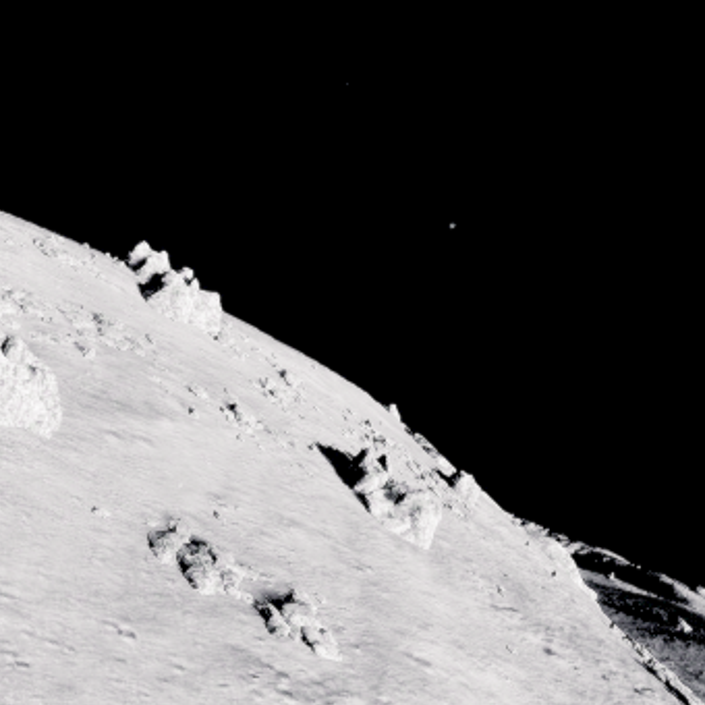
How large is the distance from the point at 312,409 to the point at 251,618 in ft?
103

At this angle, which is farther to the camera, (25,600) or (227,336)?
(227,336)

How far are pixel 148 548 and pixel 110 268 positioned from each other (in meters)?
34.1

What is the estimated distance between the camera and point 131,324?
4031cm

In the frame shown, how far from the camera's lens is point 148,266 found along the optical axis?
5197 cm

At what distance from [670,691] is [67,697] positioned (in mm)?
40761

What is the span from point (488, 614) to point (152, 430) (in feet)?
63.4

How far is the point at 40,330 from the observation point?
1219 inches

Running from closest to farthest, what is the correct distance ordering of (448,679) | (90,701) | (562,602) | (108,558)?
(90,701), (108,558), (448,679), (562,602)

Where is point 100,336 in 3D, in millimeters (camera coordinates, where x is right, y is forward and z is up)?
(-13729, 34528, 807)

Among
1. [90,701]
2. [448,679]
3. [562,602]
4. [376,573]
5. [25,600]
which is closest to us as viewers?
[90,701]

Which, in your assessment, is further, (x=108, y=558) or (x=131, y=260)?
(x=131, y=260)

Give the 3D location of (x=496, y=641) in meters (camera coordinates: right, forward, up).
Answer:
(6.39, 31.47, -13.28)

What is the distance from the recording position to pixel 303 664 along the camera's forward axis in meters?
19.1

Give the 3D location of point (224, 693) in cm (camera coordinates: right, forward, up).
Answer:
(-311, 1564, -815)

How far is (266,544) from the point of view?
2535 cm

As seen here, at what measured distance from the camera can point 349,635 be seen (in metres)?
22.7

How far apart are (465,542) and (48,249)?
114 ft

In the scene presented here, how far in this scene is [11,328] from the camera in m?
29.0

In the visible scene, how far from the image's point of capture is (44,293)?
118 ft

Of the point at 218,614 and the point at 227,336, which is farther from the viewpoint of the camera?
the point at 227,336

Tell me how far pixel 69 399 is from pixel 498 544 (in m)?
40.3

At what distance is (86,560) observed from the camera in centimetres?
1715
